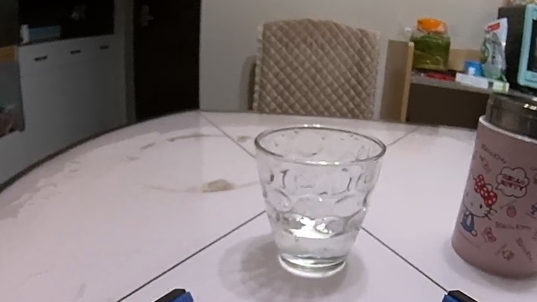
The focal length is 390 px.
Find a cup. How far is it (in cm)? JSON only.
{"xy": [319, 176], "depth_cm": 22.2}
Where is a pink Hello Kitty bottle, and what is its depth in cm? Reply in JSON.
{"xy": [526, 138], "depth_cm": 23.5}
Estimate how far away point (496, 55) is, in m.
1.179
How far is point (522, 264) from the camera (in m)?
0.269
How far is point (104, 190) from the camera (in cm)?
37.2
